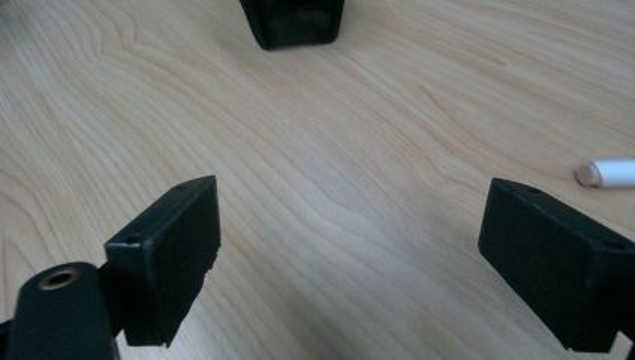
Distance from camera to the spot at column 532, row 84 minus distance to the spot at column 125, row 258: what is it? -> 14.1 centimetres
How big is the depth gap between the spot at column 140, row 207 and the spot at column 102, row 278? -> 9.9 centimetres
how far away is the spot at column 342, row 21 from the camera in this shot -> 25.3 centimetres
When you look at this photo, can you tell me which of the two, the spot at column 388, row 194 or the spot at column 119, row 141, is positioned farther away from the camera that took it? -> The spot at column 119, row 141
how far apart the spot at column 119, row 141 and the spot at column 532, row 84 -> 25.3 centimetres
